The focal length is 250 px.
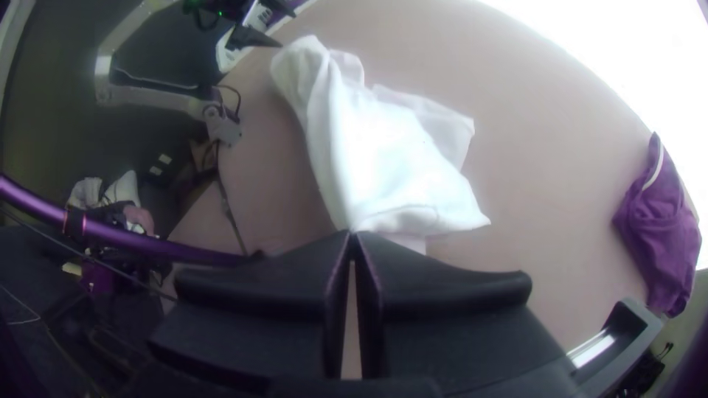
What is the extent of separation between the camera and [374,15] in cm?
55.4

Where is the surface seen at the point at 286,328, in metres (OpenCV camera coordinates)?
(-0.012, 0.027, 0.036)

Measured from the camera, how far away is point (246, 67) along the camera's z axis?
682mm

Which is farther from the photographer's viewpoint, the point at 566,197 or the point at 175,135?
the point at 175,135

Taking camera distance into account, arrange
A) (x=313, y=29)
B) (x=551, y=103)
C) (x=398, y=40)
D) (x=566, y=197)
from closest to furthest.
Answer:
(x=566, y=197)
(x=551, y=103)
(x=398, y=40)
(x=313, y=29)

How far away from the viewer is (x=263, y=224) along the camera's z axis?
448 mm

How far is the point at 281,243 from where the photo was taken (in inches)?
16.51

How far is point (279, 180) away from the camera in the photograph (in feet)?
1.54

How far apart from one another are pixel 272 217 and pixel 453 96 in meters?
0.39

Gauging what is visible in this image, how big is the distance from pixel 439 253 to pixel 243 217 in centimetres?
37.5

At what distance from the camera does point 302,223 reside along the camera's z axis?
41.8 centimetres

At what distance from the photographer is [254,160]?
516mm

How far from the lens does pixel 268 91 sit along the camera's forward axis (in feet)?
1.92

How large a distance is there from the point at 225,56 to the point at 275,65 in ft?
1.96

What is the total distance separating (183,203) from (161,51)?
131.6 cm

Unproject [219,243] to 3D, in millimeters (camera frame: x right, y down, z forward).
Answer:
(-292, 161, 475)

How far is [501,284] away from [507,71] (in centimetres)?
46.4

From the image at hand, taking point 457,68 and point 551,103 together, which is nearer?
point 551,103

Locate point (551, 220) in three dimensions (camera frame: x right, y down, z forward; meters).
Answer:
(0.278, 0.072, 0.274)

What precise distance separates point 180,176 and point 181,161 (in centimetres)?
16.9

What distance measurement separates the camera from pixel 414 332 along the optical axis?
1.40 inches

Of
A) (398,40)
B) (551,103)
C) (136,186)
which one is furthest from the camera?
(136,186)

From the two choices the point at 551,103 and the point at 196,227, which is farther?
the point at 196,227
